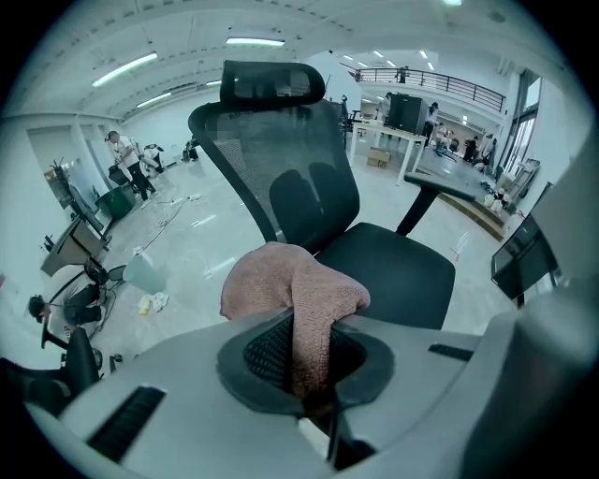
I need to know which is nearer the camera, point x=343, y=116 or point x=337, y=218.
Should be point x=337, y=218.

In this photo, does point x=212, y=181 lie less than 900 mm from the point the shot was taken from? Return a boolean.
False

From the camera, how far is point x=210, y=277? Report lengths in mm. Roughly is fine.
Around 1012 mm.

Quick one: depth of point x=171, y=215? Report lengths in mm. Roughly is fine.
Its depth is about 1649 mm.

